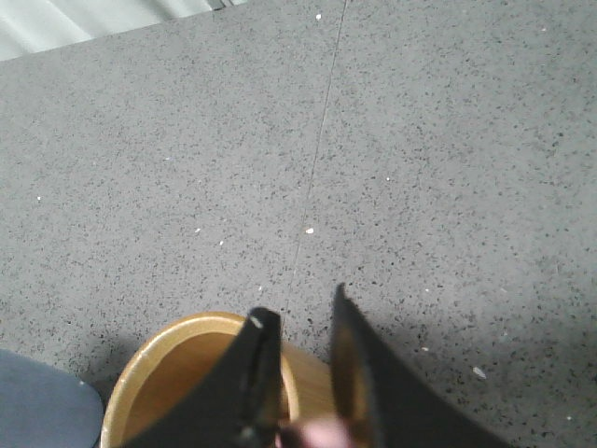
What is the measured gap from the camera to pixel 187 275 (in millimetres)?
365

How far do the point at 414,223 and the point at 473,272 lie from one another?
5.0 cm

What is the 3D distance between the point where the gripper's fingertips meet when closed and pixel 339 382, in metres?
0.018

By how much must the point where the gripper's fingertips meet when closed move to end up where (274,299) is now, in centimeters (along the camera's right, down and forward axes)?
(-1.8, 2.9, 20.9)

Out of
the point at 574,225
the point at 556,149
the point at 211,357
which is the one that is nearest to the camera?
the point at 211,357

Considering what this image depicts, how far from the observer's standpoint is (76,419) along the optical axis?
30.5 centimetres

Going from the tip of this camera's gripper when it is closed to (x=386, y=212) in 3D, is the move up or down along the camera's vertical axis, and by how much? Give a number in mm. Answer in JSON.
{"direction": "up", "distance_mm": 33}

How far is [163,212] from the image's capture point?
0.409m

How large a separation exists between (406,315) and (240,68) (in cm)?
29.9

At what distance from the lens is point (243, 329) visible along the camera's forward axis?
0.098 metres

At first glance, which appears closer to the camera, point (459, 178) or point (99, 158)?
point (459, 178)

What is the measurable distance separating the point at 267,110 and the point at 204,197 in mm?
98

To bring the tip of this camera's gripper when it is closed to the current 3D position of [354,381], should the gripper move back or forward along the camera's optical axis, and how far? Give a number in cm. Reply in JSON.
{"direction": "back", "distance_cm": 3.6}

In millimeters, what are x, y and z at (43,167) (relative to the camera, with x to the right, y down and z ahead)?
(-280, -51, 514)

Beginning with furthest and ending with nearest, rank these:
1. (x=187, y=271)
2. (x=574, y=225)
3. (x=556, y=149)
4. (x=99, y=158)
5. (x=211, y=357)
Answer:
1. (x=99, y=158)
2. (x=187, y=271)
3. (x=556, y=149)
4. (x=574, y=225)
5. (x=211, y=357)

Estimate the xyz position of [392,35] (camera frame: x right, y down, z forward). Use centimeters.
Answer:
(8.4, -15.3, 40.0)

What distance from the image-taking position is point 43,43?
632mm

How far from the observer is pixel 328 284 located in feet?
1.032

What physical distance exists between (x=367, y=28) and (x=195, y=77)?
0.183 m

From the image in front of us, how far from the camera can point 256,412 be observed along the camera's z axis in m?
0.073

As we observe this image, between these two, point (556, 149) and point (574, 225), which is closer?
point (574, 225)

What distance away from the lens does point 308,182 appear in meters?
0.361

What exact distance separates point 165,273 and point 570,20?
1.189 ft

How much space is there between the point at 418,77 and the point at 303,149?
10.8cm

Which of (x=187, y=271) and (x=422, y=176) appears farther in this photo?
(x=187, y=271)

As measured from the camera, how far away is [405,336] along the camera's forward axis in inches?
11.00

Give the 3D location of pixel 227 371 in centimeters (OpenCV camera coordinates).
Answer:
(-1.2, 2.8, 8.2)
